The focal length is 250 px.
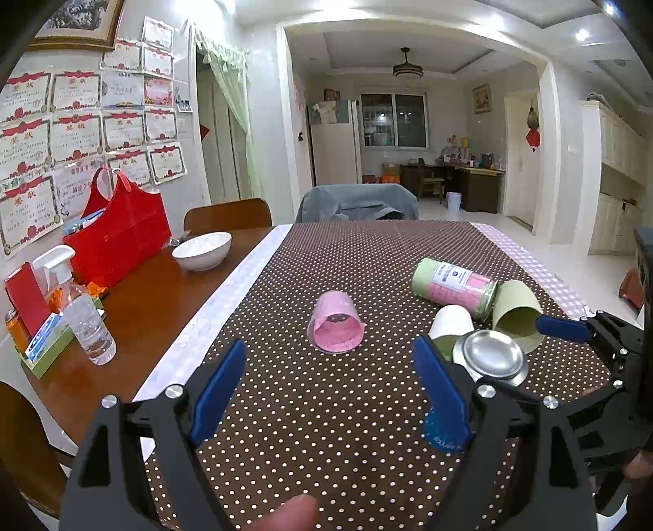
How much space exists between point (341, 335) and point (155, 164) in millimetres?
1241

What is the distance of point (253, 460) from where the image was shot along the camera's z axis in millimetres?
188

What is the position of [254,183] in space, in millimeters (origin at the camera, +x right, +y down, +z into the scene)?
(-698, -856, 2187)

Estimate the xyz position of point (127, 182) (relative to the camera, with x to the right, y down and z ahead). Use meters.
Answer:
(-0.656, -0.298, 0.584)

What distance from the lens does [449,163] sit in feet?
12.820

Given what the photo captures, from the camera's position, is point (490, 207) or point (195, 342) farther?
point (490, 207)

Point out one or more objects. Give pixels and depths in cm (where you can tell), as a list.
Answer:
- pink cup [335, 324]: 31.5 cm
- red bag [118, 239]: 58.6 cm
- white bowl [202, 250]
- spray bottle [83, 314]

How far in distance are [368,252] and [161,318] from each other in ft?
1.582

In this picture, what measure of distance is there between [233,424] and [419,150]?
17.507 ft

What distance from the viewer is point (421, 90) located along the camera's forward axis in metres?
3.816

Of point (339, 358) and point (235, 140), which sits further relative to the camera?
point (235, 140)

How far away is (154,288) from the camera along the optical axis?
0.520m

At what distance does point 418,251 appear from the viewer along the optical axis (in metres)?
0.584

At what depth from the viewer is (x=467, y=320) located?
0.876 feet

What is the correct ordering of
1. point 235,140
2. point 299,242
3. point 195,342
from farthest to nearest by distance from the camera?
point 235,140 → point 299,242 → point 195,342

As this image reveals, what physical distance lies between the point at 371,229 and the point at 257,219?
49.8 centimetres

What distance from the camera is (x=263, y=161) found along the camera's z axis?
2.203 meters

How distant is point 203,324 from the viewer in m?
0.386
